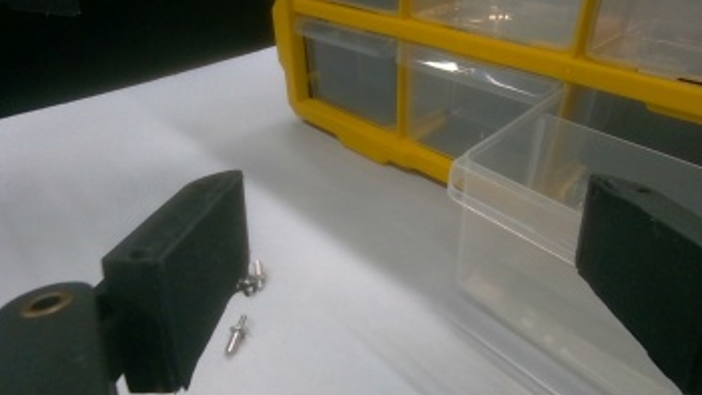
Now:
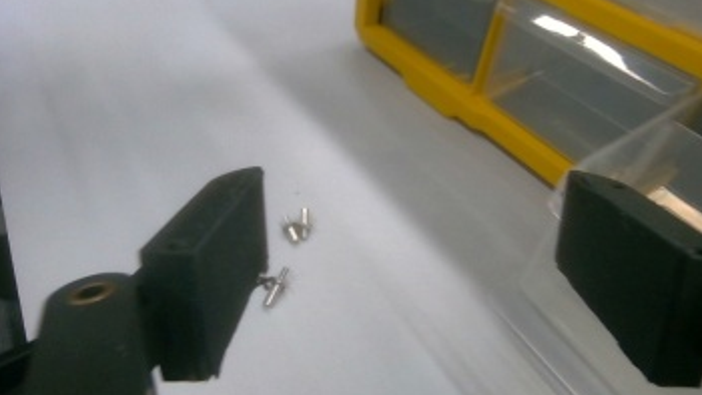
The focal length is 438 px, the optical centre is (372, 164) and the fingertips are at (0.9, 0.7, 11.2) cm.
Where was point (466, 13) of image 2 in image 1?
[382, 74]
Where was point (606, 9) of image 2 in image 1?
[481, 42]
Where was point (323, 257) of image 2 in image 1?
[279, 300]
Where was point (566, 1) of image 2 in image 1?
[450, 43]
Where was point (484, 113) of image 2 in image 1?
[412, 152]
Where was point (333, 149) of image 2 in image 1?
[281, 208]
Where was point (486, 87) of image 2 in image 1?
[409, 129]
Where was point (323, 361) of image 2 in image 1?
[288, 392]
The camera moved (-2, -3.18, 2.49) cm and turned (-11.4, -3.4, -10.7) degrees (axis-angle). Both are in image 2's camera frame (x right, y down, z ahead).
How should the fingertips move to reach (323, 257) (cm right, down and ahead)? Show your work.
In image 1: (279, 300)
Lens distortion: small
Without the rotation = (279, 300) rotated by (11.4, 3.4, 10.7) degrees = (294, 192)
Disparity in y = 192 − 257 = -65 px
Pixels from centre = 192 − 164 = 28 px
Depth = (focal length × move down − pixels from centre × move ahead) ÷ disparity = (438 × (-3.18) − 28 × 2.49) ÷ (-65) = (-1392.84 − 69.72) ÷ (-65) = -1462.56 ÷ (-65) = 22.5 cm
Right of the camera = (x − centre x) × depth ÷ focal length = (323 − 372) × 22.5 ÷ 438 = -2.5 cm
Down from the camera = (y − centre y) × depth ÷ focal length = (257 − 164) × 22.5 ÷ 438 = 4.8 cm
Offset = (right, down, depth) − fingertips = (-2.5, 4.8, 22.5) − (0.9, 0.7, 11.2) = (-3.4, 4.1, 11.3) cm
Between the fingers? no
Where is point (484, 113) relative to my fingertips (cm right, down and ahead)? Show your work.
In image 1: (412, 152)
Lens distortion: small
Without the rotation = (412, 152) rotated by (11.4, 3.4, 10.7) degrees = (449, 74)
Disparity in y = 74 − 113 = -39 px
Pixels from centre = 74 − 164 = -90 px
Depth = (focal length × move down − pixels from centre × move ahead) ÷ disparity = (438 × (-3.18) − (-90) × 2.49) ÷ (-39) = (-1392.84 − (-224.1)) ÷ (-39) = -1168.74 ÷ (-39) = 30.0 cm
Right of the camera = (x − centre x) × depth ÷ focal length = (484 − 372) × 30.0 ÷ 438 = 7.7 cm
Down from the camera = (y − centre y) × depth ÷ focal length = (113 − 164) × 30.0 ÷ 438 = -3.5 cm
Offset = (right, down, depth) − fingertips = (7.7, -3.5, 30.0) − (0.9, 0.7, 11.2) = (6.8, -4.2, 18.8) cm
Between the fingers? no
